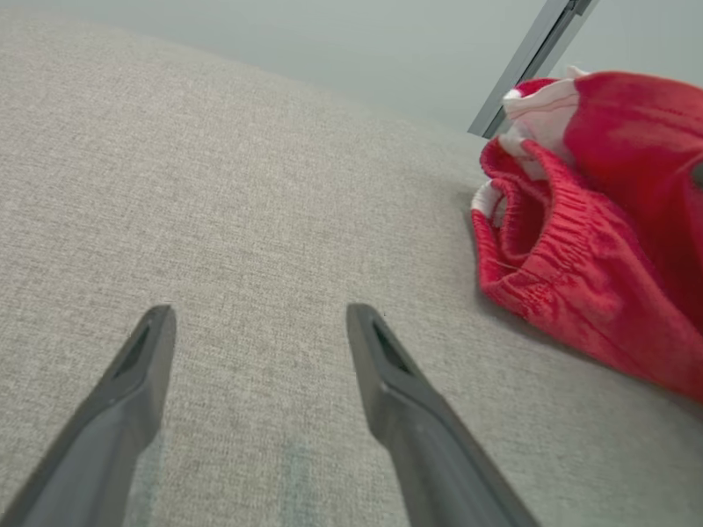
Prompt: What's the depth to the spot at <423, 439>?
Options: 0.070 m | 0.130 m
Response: 0.070 m

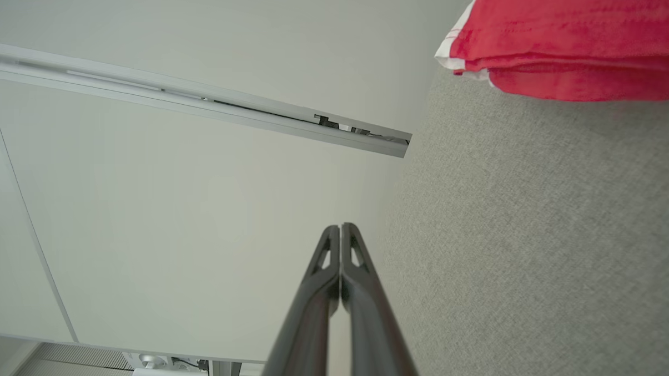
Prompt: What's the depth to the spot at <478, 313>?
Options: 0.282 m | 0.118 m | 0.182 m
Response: 0.182 m

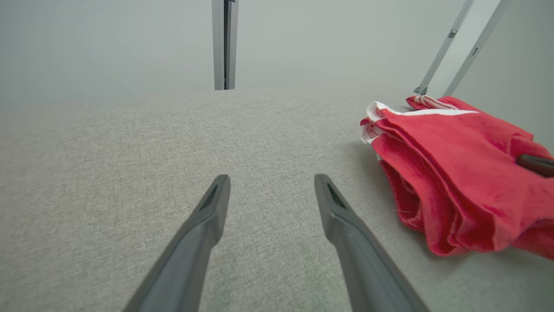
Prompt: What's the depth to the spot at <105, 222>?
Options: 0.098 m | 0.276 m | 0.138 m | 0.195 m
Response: 0.138 m

